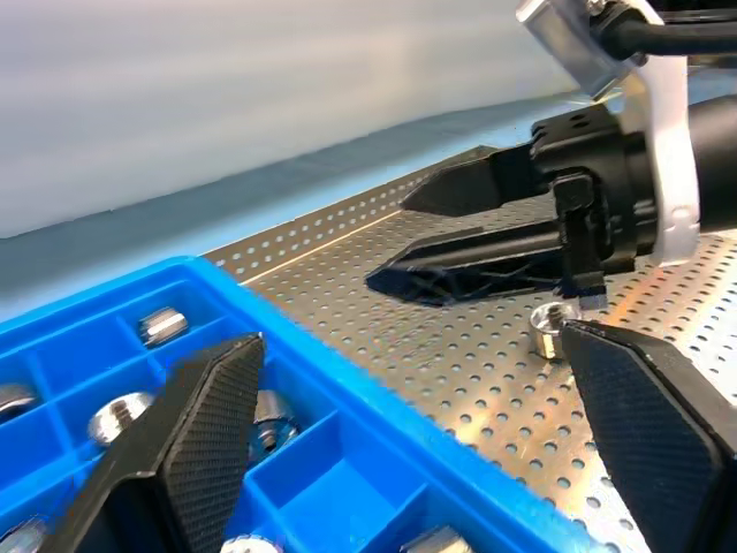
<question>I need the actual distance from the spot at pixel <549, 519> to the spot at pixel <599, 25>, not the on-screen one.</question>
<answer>I'd say 15.5 cm.</answer>
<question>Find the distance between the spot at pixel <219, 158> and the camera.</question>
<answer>61.3 cm from the camera.</answer>
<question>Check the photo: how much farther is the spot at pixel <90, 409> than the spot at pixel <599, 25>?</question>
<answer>11.8 cm behind.</answer>
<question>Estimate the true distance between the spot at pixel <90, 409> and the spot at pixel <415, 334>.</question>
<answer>The distance is about 20.3 cm.</answer>
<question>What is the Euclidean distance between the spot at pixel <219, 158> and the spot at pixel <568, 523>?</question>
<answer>Approximately 58.8 cm.</answer>
